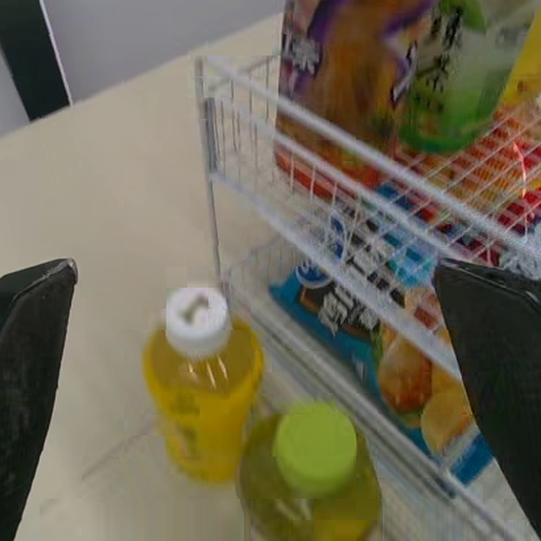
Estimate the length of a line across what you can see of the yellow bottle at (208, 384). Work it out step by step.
True size ≈ 5.8 cm
Opposite edges: (144, 368), (255, 396)
Size in pixels = √((255 - 144)² + (396 - 368)²) = 114 px
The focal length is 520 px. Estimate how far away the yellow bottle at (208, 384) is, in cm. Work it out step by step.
Depth = focal length × true size / size in pixels = 520 × 5.8 / 114 = 26.5 cm
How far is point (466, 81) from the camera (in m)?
0.259
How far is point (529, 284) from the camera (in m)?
0.079
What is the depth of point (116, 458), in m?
0.336
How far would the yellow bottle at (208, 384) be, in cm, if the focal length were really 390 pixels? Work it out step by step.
Depth = focal length × true size / size in pixels = 390 × 5.8 / 114 = 19.8 cm
